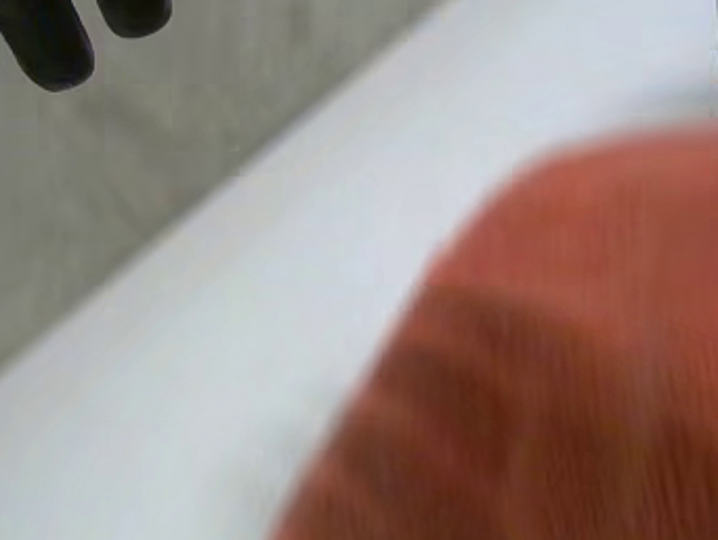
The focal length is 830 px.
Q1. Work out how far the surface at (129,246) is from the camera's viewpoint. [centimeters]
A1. 68.4 centimeters

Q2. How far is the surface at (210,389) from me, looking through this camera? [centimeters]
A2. 41.5 centimeters

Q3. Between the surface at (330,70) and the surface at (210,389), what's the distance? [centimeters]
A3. 41.5 centimeters

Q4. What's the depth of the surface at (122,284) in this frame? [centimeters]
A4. 65.0 centimeters

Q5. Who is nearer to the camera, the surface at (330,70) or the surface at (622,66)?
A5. The surface at (622,66)

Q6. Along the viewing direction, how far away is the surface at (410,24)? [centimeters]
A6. 78.2 centimeters

